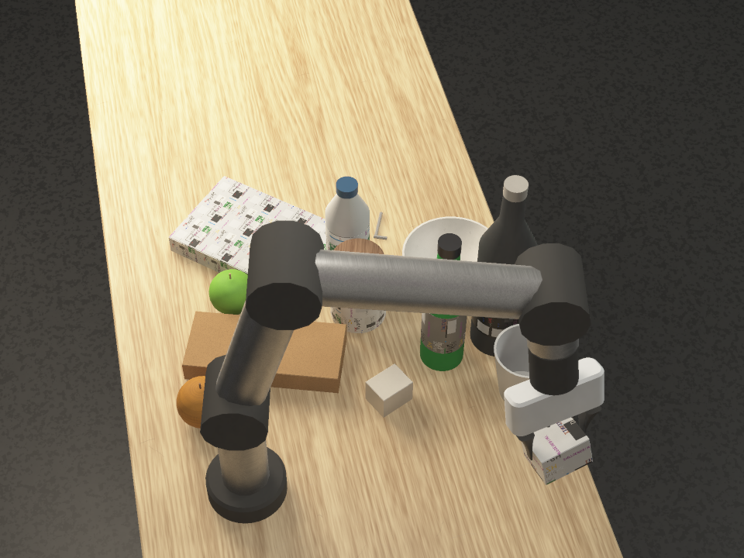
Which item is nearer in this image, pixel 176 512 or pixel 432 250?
pixel 176 512

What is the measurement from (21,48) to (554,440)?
7.917 feet

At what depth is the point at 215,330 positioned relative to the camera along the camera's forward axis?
1793mm

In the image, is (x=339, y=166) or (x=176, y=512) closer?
(x=176, y=512)

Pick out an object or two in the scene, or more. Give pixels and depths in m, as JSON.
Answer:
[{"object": "block", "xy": [388, 390], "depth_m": 1.722}]

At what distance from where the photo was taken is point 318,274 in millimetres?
1326

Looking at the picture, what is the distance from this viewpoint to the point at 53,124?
333.7cm

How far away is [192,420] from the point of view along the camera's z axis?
5.552 feet

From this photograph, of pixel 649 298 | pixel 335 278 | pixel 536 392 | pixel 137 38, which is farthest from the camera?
pixel 649 298

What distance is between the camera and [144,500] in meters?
1.659

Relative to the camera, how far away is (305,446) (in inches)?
67.41

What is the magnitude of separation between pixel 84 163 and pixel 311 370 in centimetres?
167.2

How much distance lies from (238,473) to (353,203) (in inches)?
16.21

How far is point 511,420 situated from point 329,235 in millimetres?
432

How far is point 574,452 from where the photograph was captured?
1.570 meters

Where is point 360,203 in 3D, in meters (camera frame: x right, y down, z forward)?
(-0.015, -0.103, 1.789)

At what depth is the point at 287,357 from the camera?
1764 mm

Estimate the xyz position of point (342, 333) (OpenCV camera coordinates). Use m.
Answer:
(-0.041, 0.075, 1.791)
